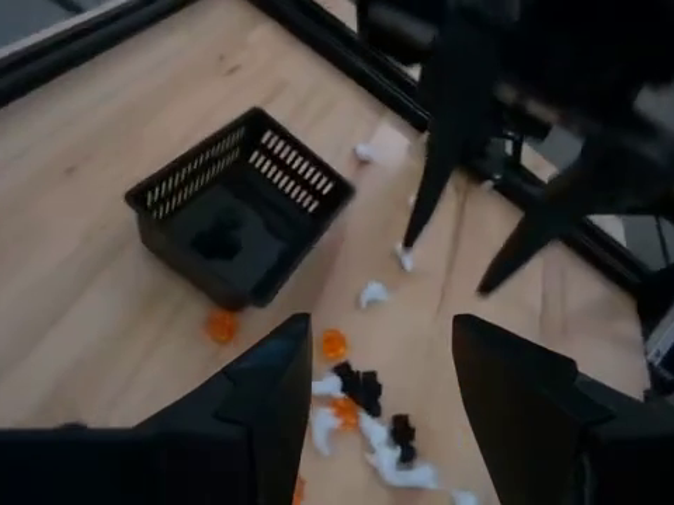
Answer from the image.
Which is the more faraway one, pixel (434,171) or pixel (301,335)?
pixel (434,171)

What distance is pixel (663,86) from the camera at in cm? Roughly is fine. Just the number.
16

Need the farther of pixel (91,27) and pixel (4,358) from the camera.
pixel (91,27)

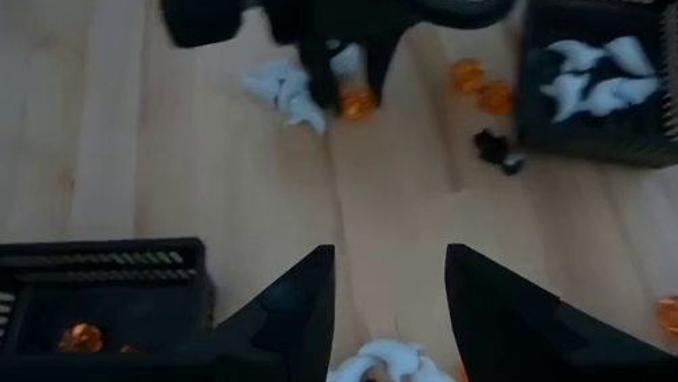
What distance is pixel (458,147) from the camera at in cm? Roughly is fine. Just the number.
29

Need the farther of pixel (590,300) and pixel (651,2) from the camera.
pixel (651,2)

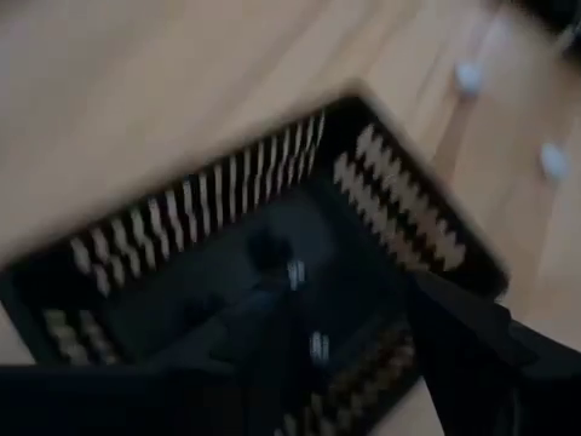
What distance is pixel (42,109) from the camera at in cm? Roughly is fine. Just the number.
20

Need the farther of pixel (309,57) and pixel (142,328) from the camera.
pixel (309,57)

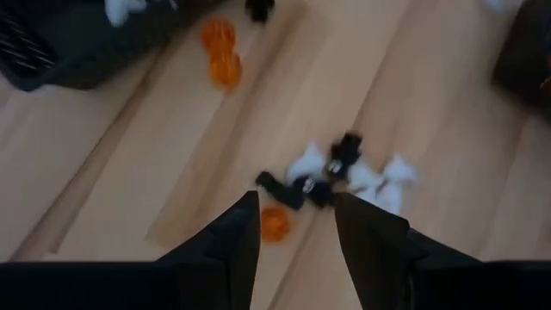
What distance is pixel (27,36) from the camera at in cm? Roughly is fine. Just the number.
16

